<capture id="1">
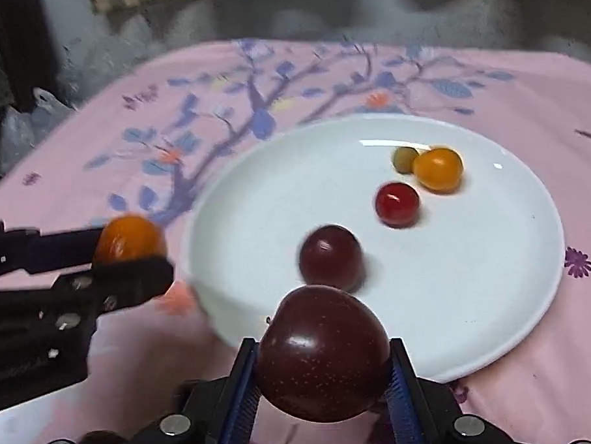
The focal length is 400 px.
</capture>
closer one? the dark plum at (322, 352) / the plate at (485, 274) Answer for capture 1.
the dark plum

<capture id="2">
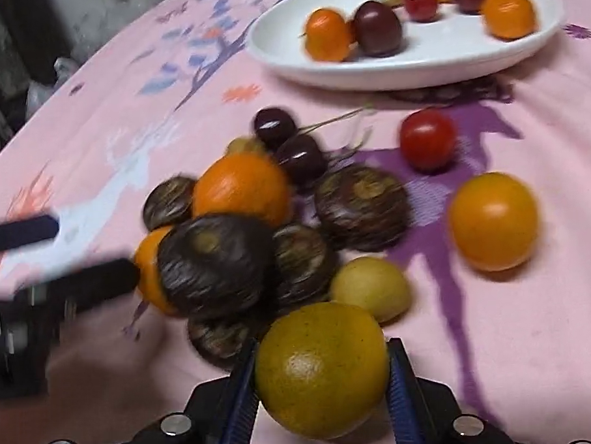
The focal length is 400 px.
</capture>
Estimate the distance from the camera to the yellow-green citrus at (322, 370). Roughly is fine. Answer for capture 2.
approx. 10 centimeters

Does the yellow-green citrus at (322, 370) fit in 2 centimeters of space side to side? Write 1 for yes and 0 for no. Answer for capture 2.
0

